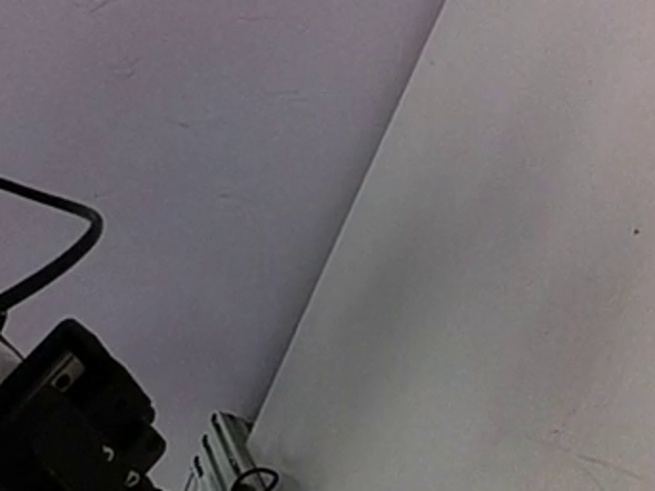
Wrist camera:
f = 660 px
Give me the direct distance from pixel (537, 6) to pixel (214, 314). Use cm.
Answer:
41.6
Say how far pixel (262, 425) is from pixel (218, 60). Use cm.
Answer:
36.4
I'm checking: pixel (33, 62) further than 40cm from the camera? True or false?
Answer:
true
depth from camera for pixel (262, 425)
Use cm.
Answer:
65.6
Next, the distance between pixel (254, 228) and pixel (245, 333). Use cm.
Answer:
11.0
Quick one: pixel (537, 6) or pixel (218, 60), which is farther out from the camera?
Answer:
pixel (218, 60)
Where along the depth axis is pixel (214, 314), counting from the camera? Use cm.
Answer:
65.0
